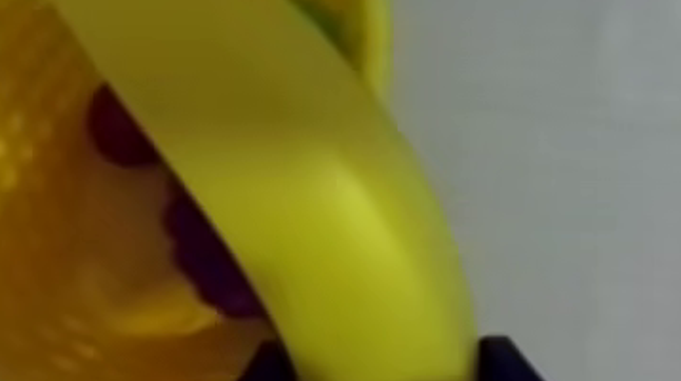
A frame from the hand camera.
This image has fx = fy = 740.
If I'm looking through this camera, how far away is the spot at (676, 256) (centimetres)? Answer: 39.3
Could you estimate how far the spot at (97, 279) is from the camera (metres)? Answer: 0.364
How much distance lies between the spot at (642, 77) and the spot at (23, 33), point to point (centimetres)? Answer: 33.5
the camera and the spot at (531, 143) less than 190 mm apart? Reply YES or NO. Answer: NO.
